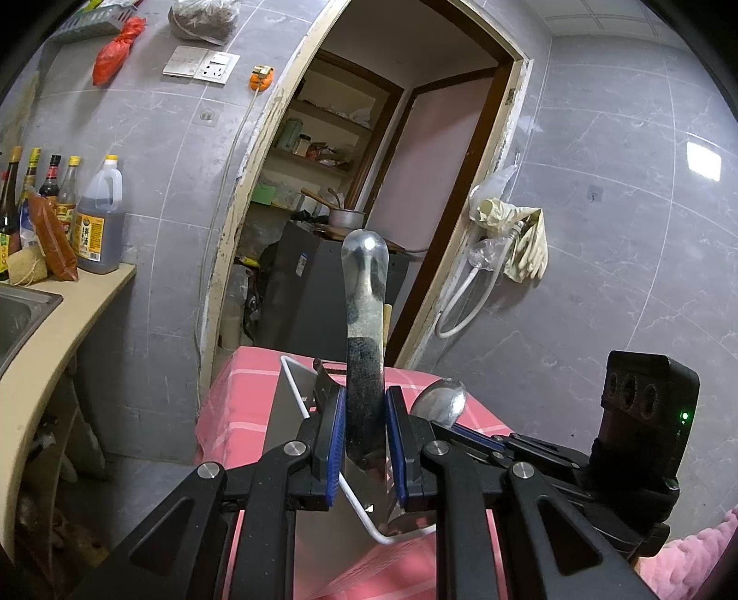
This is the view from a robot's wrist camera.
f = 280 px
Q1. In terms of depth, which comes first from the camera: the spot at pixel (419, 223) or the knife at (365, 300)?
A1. The knife at (365, 300)

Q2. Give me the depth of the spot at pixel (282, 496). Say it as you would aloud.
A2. Six centimetres

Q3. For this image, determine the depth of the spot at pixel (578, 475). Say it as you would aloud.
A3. Twelve centimetres

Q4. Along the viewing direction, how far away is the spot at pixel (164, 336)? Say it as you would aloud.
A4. Sixty-two centimetres

